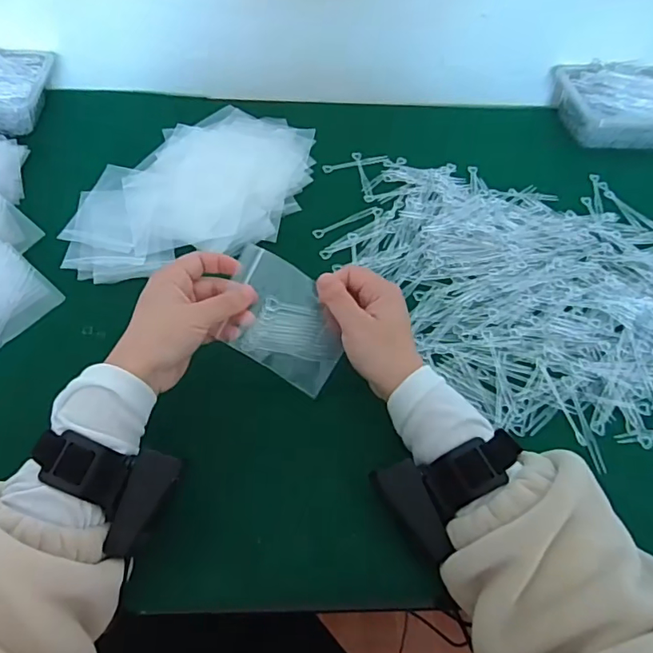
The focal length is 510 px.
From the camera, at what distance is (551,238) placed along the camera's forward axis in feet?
1.91

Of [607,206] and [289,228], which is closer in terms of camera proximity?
[289,228]

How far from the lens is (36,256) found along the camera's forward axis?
47.5 cm

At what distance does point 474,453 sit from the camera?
0.36 metres

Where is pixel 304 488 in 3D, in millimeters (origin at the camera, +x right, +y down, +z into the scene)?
(-23, 164, 515)

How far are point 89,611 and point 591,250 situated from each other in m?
0.57

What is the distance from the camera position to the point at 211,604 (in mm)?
469

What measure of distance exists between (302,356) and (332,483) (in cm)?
16.6

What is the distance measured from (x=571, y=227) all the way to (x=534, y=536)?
38.8 cm

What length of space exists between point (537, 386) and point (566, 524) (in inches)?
6.46

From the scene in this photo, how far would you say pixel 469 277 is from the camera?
53.9 centimetres

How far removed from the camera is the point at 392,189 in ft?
1.99

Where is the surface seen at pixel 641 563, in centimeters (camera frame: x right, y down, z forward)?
(19.5, 14.8, 33.8)

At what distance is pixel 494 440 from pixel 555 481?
1.80 inches

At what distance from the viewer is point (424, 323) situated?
503 mm

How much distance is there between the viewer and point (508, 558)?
329 mm

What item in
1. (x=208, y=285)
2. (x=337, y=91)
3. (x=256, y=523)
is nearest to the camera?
(x=208, y=285)

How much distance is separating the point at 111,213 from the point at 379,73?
0.54 metres

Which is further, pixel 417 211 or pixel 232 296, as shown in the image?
pixel 417 211

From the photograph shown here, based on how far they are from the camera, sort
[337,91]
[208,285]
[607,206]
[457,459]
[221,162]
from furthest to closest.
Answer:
[337,91], [607,206], [221,162], [208,285], [457,459]

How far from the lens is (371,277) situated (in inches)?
16.18

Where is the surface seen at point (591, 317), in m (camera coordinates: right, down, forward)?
(0.257, -0.009, 0.524)

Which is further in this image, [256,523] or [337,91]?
[337,91]
